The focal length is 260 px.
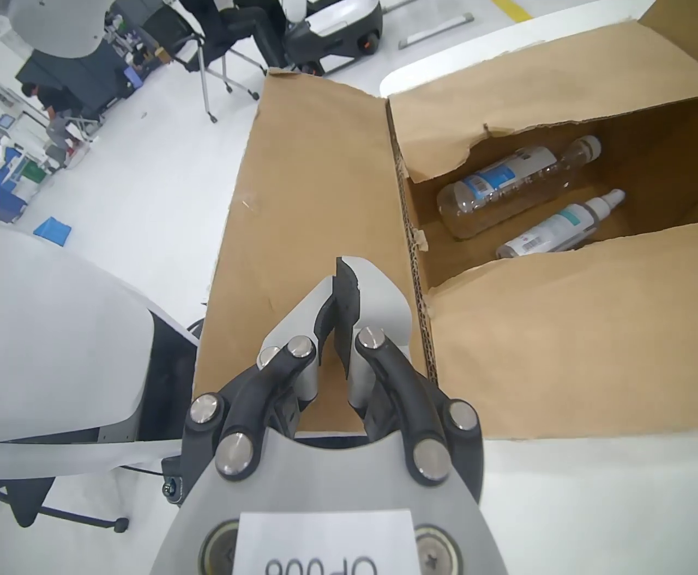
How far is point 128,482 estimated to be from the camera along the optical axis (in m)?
1.159

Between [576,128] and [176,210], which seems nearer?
[576,128]

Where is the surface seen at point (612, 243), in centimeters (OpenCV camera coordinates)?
(18.0, -2.4, 15.6)

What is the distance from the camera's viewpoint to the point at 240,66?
7.258 feet

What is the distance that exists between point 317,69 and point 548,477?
2217mm

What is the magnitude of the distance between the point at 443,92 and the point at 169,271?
5.744 ft

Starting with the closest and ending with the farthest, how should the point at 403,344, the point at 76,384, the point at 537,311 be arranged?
the point at 403,344
the point at 537,311
the point at 76,384

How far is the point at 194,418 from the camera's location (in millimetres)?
67

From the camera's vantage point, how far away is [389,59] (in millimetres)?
1592

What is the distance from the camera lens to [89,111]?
3.447m

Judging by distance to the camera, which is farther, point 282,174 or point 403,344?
point 282,174

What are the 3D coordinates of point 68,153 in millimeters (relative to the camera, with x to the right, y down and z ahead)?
(-3534, -1667, 3164)

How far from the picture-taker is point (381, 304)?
0.320 ft

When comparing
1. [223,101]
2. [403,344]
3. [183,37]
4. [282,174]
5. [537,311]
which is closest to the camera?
[403,344]

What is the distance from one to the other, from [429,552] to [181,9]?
7.966 ft

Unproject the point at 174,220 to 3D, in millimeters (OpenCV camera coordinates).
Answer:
(-1122, -404, 1757)

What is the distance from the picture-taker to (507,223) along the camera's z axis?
301 millimetres

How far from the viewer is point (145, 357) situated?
1.043 feet

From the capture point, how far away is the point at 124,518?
108.8cm

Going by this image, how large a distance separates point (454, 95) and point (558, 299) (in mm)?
192

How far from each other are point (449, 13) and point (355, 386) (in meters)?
2.437

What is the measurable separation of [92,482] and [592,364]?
2018mm

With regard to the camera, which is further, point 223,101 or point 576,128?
point 223,101
